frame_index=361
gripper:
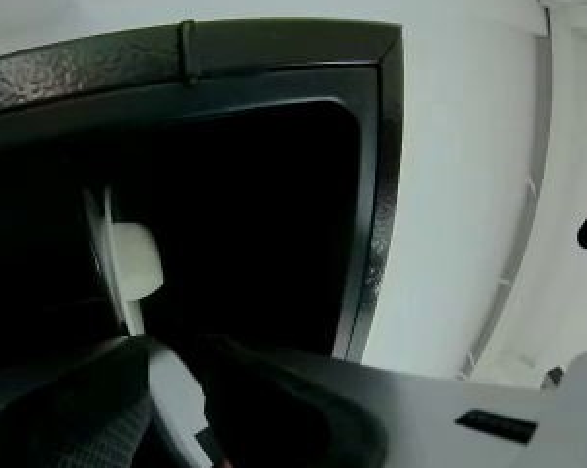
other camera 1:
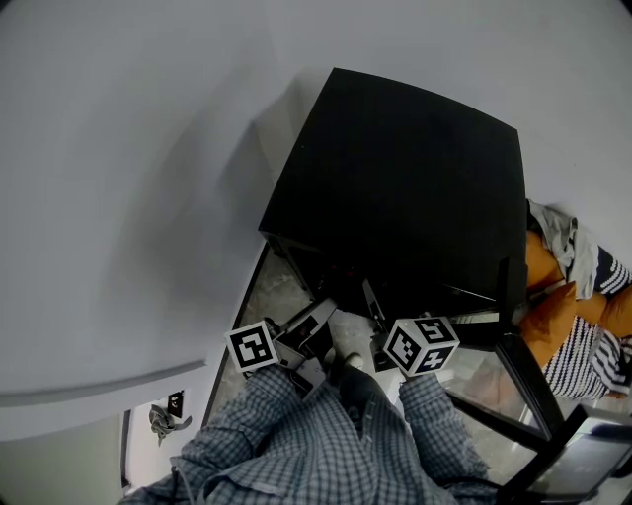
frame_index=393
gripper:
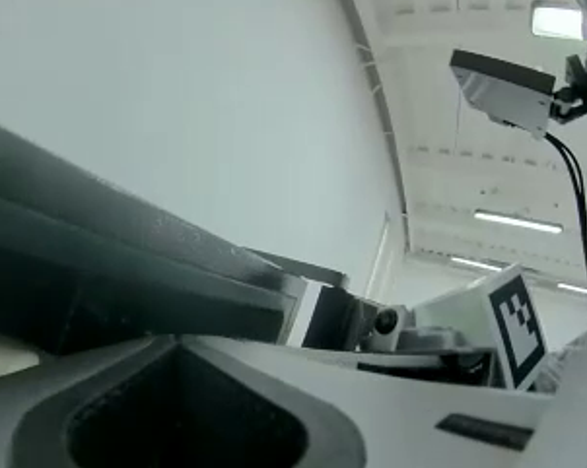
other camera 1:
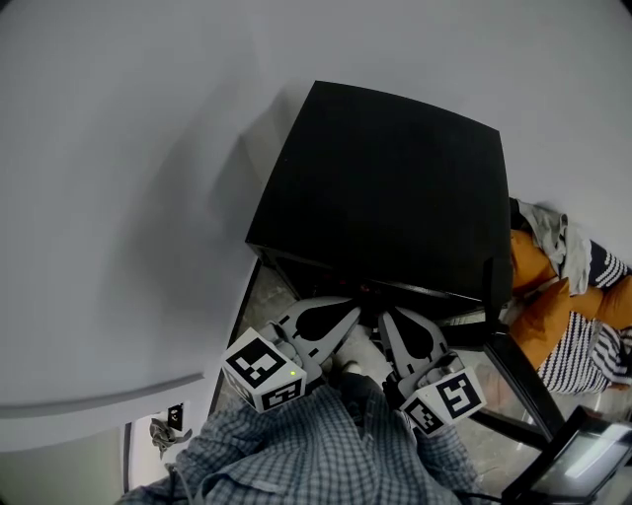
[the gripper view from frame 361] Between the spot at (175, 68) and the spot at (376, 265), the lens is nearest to the spot at (175, 68).
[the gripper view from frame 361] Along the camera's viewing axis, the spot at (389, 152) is 15 cm out.
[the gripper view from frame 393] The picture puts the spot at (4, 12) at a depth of 21 cm.
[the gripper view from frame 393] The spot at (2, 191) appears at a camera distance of 5 cm.
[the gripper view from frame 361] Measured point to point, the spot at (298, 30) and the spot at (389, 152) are 7 cm apart.
